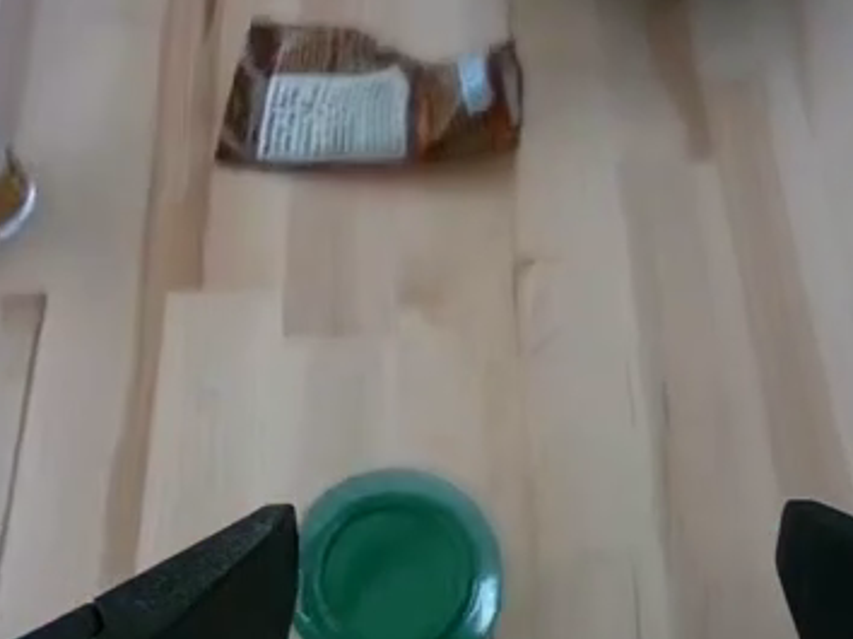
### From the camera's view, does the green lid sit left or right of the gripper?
left

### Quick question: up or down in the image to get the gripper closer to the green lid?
down

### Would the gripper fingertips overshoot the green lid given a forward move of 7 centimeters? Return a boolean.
True

